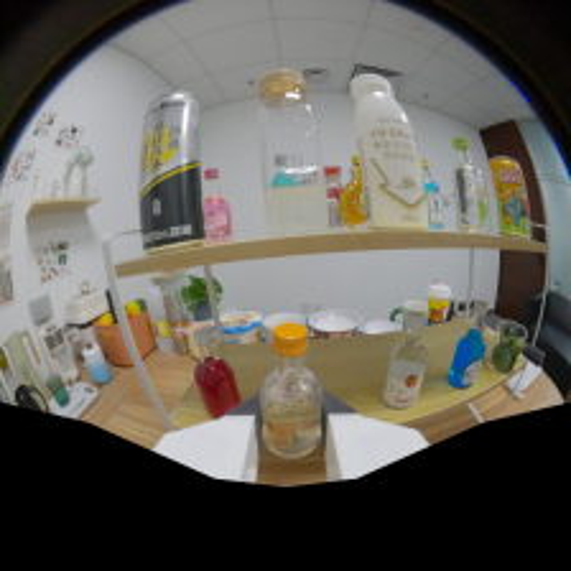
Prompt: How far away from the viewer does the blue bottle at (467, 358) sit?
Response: 0.163 metres.

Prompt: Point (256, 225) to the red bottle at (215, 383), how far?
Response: 1.878 metres.

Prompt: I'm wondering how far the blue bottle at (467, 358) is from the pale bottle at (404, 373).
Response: 0.086 metres.

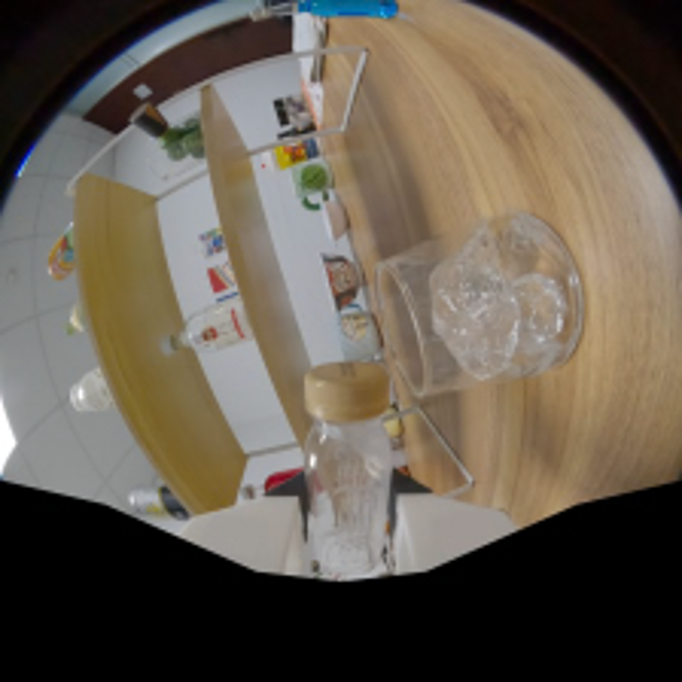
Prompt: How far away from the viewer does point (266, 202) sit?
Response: 1.770 metres.

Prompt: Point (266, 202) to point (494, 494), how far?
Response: 2.117 metres.

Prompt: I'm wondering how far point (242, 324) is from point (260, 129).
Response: 2.313 metres.

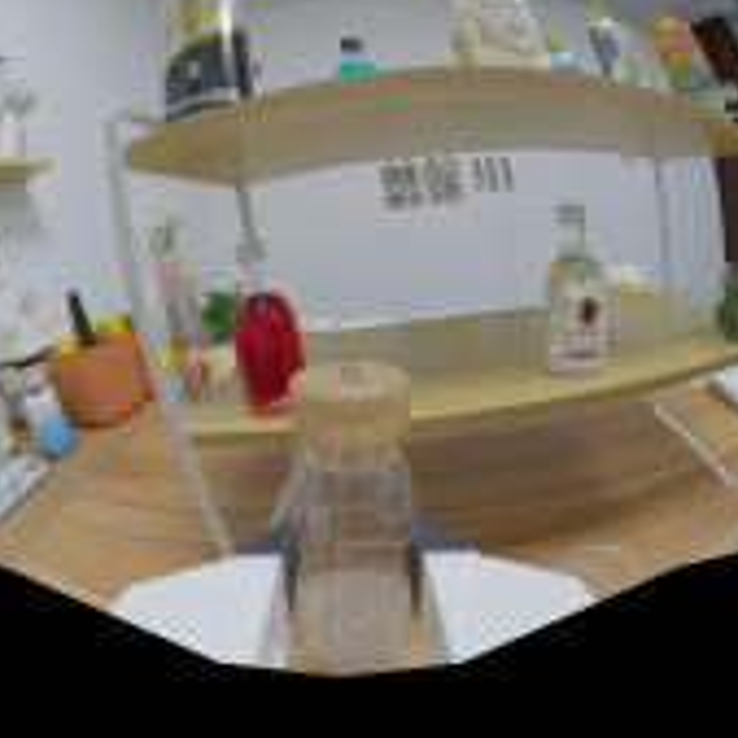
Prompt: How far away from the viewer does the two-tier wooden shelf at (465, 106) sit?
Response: 0.169 metres.

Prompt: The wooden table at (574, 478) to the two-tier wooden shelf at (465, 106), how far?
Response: 0.344 metres.

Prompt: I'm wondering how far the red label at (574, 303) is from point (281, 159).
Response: 0.222 metres.

